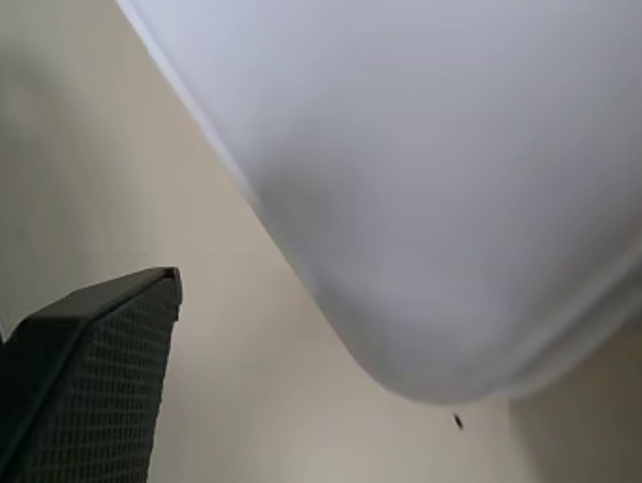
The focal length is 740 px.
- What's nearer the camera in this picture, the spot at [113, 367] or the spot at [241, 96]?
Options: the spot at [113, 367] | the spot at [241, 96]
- the spot at [113, 367]
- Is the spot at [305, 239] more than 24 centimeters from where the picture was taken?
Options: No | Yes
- No
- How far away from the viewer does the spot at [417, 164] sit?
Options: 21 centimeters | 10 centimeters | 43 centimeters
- 10 centimeters
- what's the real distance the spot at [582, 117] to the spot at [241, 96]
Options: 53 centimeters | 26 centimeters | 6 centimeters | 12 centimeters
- 6 centimeters
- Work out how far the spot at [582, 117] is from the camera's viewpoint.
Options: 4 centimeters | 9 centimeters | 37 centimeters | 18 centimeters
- 9 centimeters
